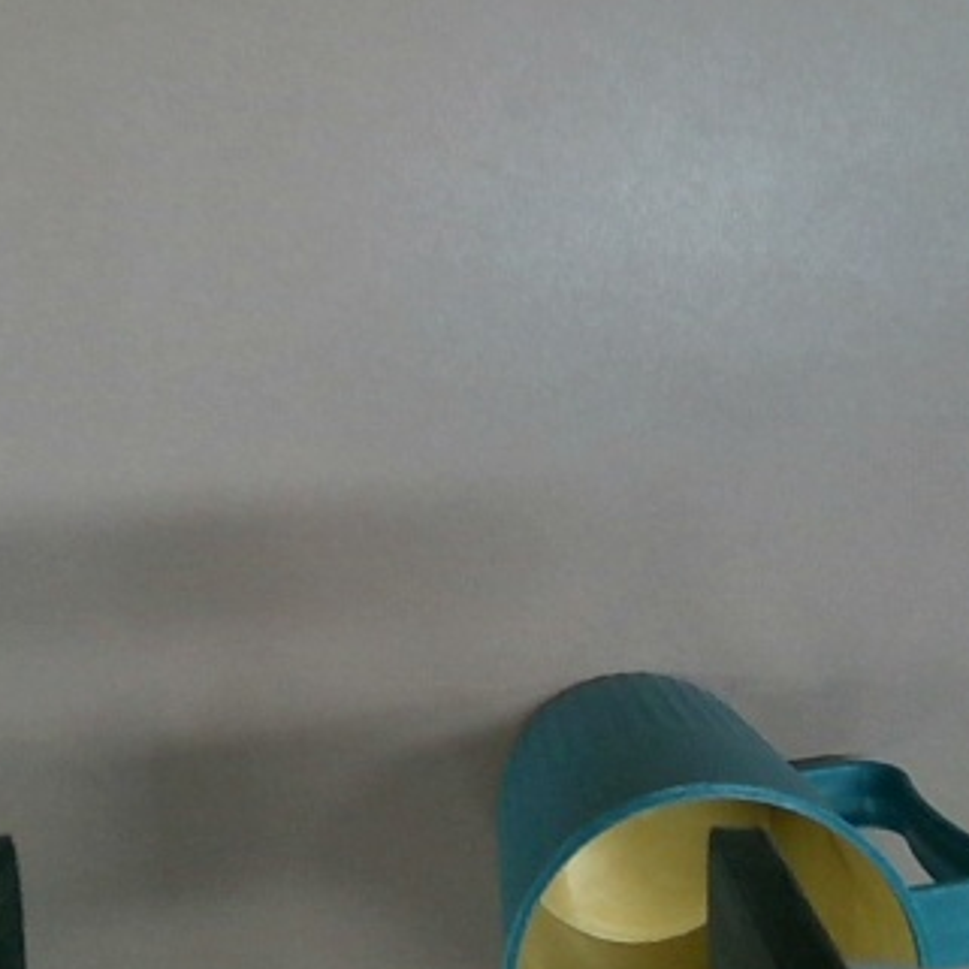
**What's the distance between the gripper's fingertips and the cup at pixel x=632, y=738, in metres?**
Approx. 0.107 m.

